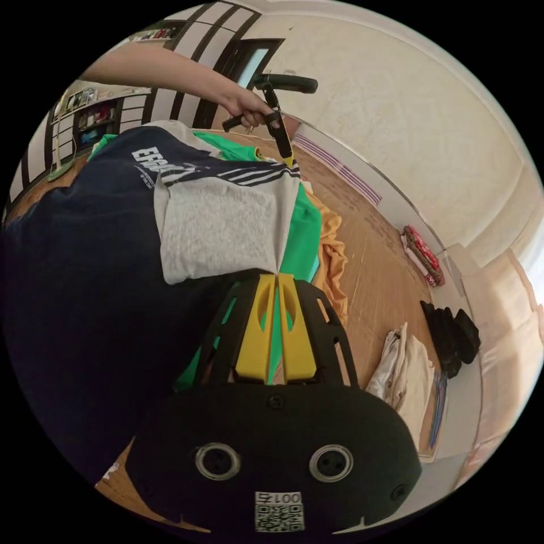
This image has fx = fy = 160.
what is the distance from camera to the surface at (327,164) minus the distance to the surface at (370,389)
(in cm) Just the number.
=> 133.5
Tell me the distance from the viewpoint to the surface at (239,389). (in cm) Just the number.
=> 4.8
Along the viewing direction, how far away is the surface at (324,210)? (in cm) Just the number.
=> 46.3
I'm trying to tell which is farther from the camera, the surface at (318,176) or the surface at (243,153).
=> surface at (318,176)
